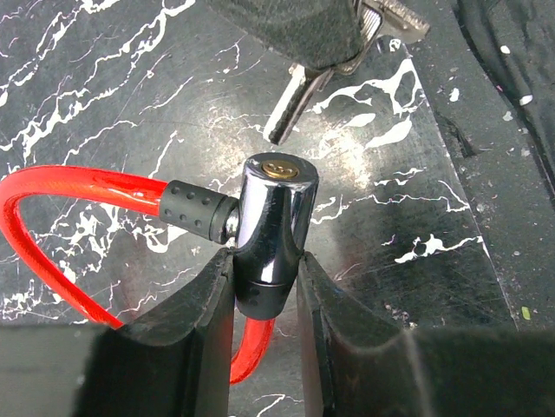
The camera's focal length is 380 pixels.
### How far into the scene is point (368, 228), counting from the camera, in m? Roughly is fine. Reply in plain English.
That's 0.21 m.

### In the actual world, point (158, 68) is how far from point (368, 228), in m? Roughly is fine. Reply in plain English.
About 0.19 m apart.

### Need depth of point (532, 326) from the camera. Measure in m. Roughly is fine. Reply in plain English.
Point (532, 326) sits about 0.19 m away.

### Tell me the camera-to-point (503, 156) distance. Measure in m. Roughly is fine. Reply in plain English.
The depth is 0.19 m.

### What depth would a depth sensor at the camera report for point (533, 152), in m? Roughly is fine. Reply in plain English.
Roughly 0.19 m.

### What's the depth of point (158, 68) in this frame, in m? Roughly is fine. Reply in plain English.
Maybe 0.27 m.

